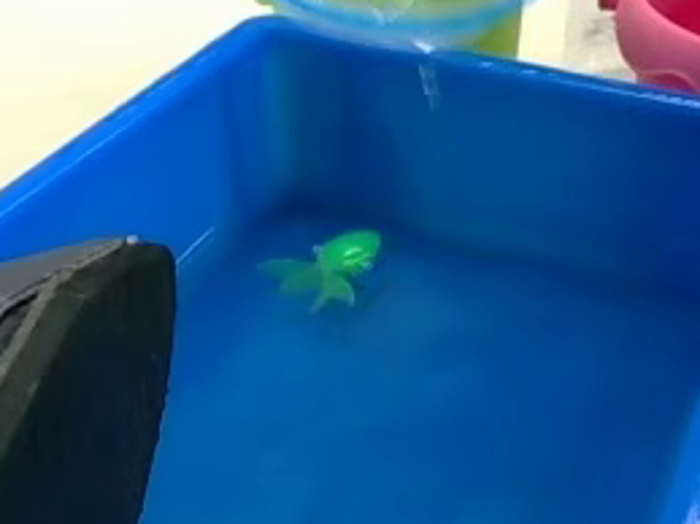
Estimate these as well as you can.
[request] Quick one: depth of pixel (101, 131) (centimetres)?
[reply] About 31.4 centimetres
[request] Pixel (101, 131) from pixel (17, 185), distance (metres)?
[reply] About 0.032 metres
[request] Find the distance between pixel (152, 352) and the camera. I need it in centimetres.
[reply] About 9.5 centimetres
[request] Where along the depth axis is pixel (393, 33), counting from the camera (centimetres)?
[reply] About 36.4 centimetres
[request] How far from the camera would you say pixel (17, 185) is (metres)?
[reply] About 0.292 metres
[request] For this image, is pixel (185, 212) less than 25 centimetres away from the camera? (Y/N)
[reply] N
